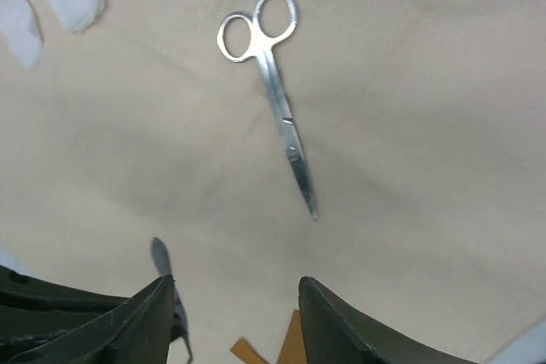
Prompt: Sideways, where's the white gauze squares at column 17, row 27 compared to the fingertips? Round it. Reply in plain English.
Response: 19 centimetres to the left or so.

Prompt: The white gauze squares at column 17, row 27 — how far ahead of the fingertips along the approach axis? Round it. Reply in plain English.
Response: About 26 centimetres.

